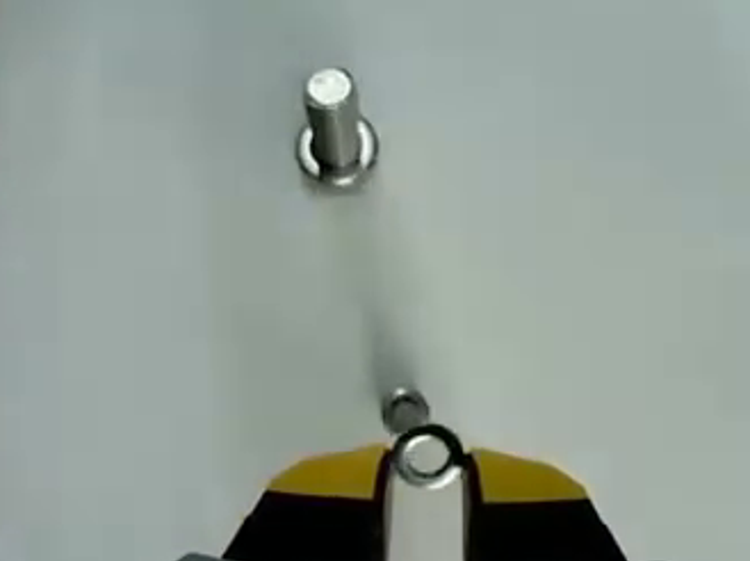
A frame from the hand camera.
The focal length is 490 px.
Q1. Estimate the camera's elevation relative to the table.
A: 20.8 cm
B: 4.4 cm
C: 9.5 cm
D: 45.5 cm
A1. A

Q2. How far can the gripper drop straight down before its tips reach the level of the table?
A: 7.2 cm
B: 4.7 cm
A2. A

